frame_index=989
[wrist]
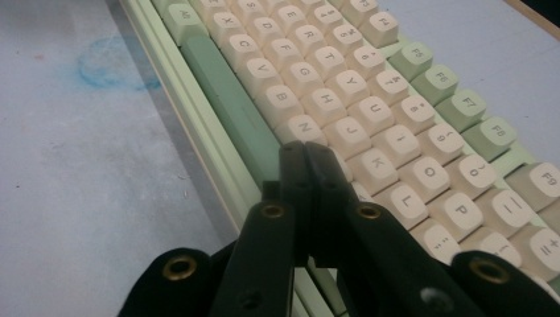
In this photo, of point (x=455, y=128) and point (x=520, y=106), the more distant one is point (x=520, y=106).
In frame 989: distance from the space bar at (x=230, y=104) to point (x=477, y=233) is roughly 0.114 meters
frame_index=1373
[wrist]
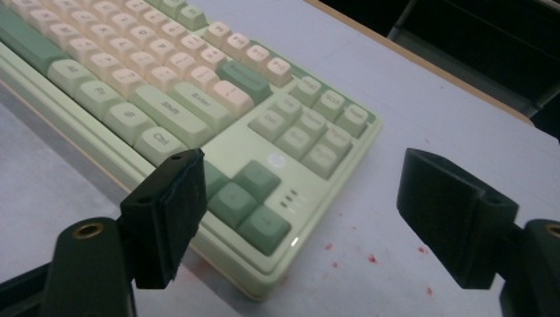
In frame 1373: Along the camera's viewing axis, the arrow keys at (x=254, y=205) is 0.139 meters out.
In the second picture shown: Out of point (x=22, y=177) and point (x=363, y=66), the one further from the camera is point (x=363, y=66).
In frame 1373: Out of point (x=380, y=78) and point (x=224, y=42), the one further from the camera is point (x=380, y=78).
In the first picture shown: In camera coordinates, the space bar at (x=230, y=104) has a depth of 0.124 meters.
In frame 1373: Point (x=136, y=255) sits 0.067 meters from the camera.
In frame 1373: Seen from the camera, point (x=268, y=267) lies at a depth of 0.126 meters.
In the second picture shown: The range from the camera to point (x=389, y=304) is 0.156 meters.
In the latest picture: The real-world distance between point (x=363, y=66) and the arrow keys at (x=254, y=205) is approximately 0.263 meters.
